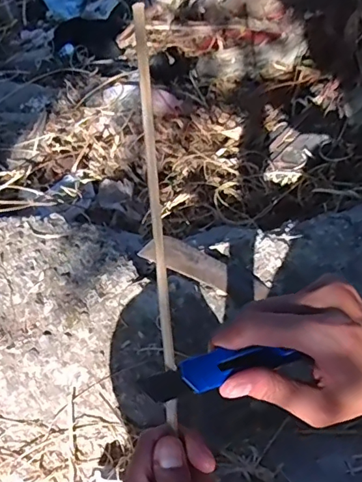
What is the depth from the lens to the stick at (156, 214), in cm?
28.6
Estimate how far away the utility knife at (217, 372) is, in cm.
30.0
